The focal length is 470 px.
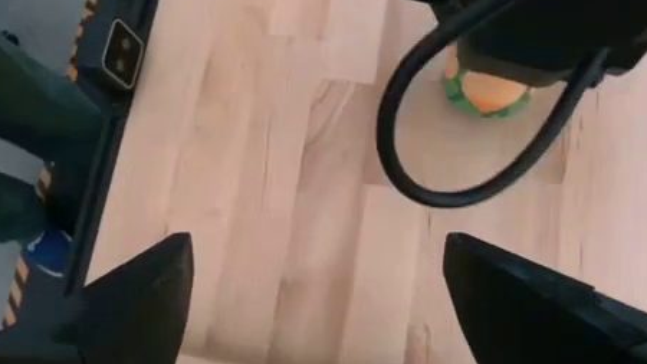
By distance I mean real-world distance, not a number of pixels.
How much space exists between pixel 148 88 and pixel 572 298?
362 mm

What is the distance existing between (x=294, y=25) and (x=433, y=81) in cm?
12.1

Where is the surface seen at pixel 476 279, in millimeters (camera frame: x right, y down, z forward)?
(30, 19, 96)

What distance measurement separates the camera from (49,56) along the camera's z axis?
50.98 inches

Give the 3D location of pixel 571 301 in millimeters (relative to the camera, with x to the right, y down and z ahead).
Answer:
(38, 18, 75)

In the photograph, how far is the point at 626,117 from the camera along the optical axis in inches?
13.83

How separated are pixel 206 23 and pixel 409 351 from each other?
0.299 metres

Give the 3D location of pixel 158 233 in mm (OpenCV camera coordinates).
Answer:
(-126, 40, 348)

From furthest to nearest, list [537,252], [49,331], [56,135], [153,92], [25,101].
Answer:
[56,135] → [25,101] → [153,92] → [537,252] → [49,331]

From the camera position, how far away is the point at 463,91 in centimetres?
33.7

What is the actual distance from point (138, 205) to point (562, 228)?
0.309 meters

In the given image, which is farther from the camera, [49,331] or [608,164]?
[608,164]

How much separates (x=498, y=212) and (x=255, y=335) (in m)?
0.192

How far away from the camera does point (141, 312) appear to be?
0.072 meters

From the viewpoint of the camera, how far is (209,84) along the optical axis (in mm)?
372

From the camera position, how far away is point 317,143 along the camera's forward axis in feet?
1.171

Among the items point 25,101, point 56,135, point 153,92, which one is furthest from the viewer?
point 56,135

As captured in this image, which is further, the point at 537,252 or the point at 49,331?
the point at 537,252

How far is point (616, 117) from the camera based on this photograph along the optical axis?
35.2 centimetres

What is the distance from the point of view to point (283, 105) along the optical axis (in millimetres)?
364

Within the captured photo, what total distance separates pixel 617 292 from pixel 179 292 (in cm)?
32.7

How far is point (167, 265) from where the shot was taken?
3.29 inches

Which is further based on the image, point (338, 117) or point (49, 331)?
point (338, 117)
